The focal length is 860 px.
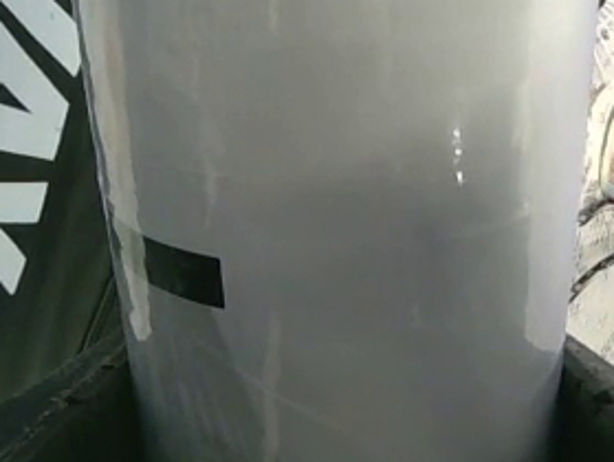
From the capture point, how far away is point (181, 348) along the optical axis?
3.87 inches

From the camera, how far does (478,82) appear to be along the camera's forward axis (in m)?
0.08

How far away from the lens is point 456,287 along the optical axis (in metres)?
0.09

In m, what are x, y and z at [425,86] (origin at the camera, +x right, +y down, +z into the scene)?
(0.011, -0.014, 0.080)

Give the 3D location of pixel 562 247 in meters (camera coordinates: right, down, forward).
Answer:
(0.031, 0.002, 0.101)

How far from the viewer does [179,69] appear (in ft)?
0.27

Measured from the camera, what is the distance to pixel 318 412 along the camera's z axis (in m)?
0.09

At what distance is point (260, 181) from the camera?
0.276ft

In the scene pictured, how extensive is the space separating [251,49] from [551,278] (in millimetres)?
46

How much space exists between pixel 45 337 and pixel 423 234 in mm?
285

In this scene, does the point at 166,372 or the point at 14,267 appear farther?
the point at 14,267

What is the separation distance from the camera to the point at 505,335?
97 mm

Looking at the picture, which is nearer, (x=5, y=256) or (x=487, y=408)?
(x=487, y=408)

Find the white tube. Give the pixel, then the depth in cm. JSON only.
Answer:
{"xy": [331, 95], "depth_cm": 8.0}

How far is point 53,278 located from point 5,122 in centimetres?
6.6

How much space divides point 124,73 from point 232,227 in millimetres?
19

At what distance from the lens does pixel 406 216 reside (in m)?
0.09
